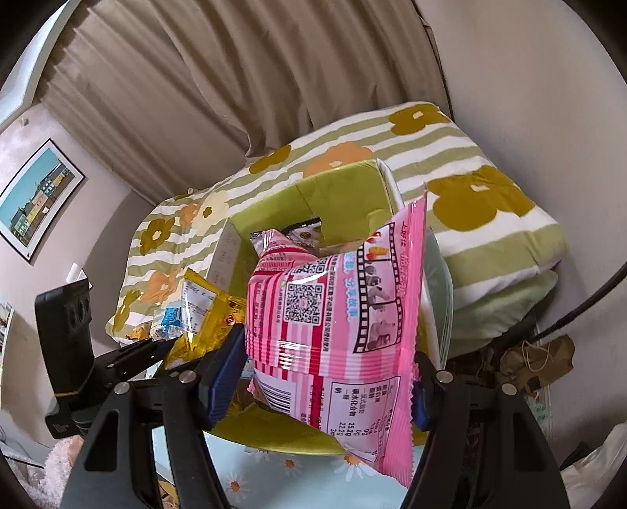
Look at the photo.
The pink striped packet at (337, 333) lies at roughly 3.4 inches from the camera.
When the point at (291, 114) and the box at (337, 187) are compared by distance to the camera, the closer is the box at (337, 187).
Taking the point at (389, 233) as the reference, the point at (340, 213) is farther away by 10.8 inches.
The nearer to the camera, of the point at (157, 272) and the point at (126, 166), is the point at (157, 272).
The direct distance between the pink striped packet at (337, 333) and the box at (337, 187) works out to 11.4 inches.
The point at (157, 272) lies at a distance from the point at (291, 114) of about 46.7 inches.
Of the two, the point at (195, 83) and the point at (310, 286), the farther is the point at (195, 83).
